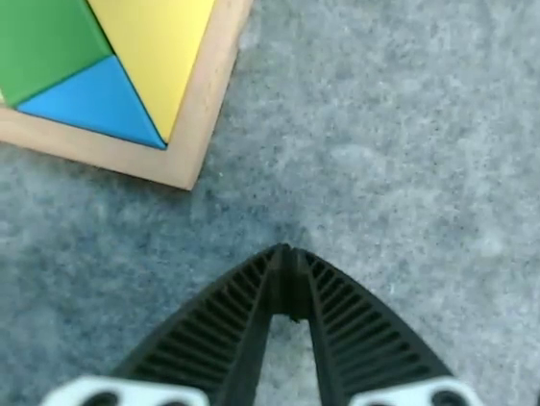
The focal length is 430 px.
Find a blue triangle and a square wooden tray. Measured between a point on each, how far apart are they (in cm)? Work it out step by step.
Blue triangle: pixel (97, 100), depth: about 12.8 cm
Square wooden tray: pixel (176, 165), depth: about 12.8 cm
Offset in the image plane: about 3.0 cm
Depth offset = 12.8 - 12.8 = 0.0 cm
Total distance = sqrt(offset in the image plane^2 + depth offset^2) = sqrt(3.0^2 + 0.0^2) = 3.0 cm
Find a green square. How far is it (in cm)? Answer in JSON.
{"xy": [52, 36], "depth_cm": 13.0}
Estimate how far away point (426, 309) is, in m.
0.128
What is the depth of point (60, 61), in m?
0.129
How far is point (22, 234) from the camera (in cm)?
12.9
